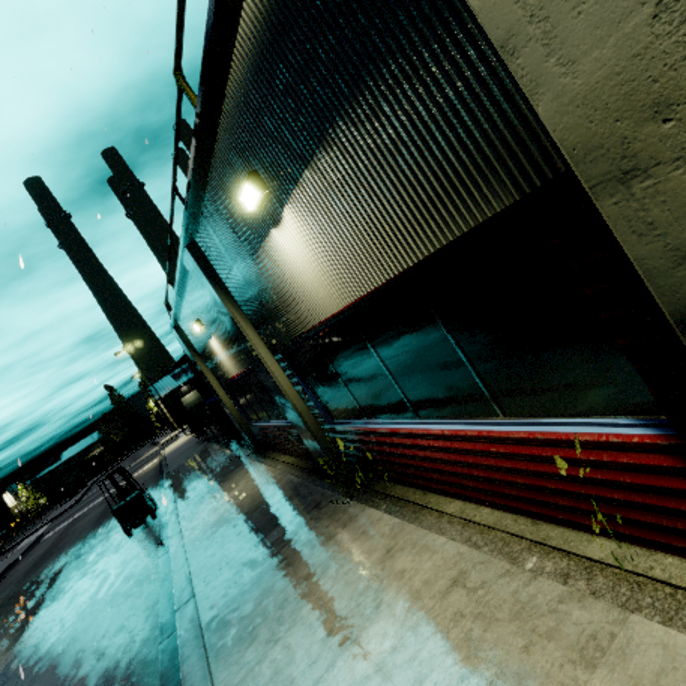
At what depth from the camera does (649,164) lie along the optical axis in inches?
69.8

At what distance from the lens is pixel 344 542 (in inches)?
245

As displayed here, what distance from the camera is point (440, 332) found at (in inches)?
166

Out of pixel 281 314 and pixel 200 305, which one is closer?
pixel 281 314

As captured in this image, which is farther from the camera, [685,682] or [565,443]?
[565,443]

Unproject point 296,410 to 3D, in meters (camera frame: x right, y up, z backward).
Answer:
(-0.82, -1.17, -8.67)

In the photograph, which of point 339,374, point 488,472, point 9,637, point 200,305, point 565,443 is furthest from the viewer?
point 9,637

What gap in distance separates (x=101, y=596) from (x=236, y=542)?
610 cm

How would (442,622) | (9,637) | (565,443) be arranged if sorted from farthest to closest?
(9,637)
(442,622)
(565,443)

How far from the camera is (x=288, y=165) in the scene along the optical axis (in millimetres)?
4390

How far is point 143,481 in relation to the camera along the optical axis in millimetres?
34326

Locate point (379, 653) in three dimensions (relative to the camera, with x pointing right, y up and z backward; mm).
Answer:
(299, -2500, -4071)

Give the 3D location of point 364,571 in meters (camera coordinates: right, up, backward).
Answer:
(0.23, -2.43, -5.34)

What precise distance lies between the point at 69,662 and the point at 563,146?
11746mm

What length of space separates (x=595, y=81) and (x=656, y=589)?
3.16 m

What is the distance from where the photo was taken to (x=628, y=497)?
130 inches

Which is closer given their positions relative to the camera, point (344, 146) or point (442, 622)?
point (344, 146)

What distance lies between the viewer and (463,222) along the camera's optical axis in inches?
120

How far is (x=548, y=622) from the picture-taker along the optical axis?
10.9 ft

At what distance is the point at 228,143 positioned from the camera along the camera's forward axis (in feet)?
16.9

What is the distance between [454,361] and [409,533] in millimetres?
2262

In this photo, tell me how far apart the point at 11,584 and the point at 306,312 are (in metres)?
29.2

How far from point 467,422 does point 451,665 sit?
190 cm
